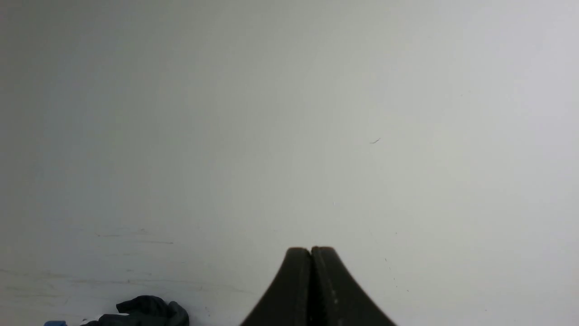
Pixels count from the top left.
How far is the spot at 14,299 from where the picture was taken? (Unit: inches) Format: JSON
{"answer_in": 47.4}
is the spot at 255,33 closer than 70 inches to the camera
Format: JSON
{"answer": true}
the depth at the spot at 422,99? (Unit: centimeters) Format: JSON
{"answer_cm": 81.4}
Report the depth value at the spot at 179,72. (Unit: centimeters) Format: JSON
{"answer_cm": 95.1}
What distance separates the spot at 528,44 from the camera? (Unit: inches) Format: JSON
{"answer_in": 29.5}
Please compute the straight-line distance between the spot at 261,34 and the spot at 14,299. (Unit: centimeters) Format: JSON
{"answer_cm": 105.9}
